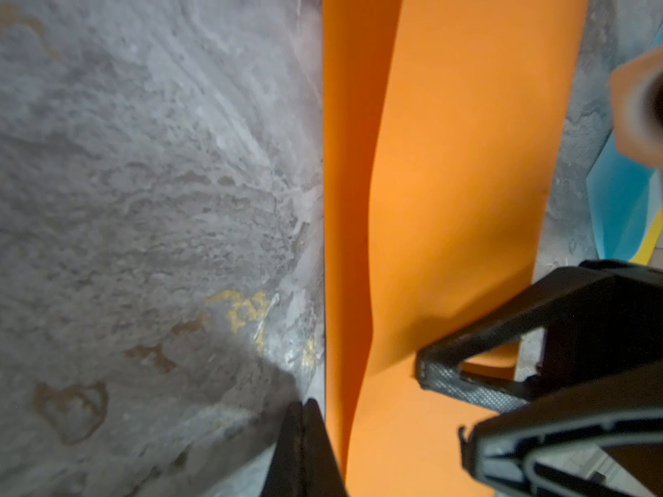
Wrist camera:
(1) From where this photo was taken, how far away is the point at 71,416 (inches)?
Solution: Roughly 2.2 in.
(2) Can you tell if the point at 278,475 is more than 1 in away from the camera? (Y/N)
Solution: Y
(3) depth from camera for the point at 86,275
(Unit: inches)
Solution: It's roughly 2.2 in from the lens.
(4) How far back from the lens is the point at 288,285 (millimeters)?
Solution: Approximately 85 mm.
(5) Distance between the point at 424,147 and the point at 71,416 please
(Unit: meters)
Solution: About 0.118 m.
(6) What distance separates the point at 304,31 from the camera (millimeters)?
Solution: Estimated at 77 mm.
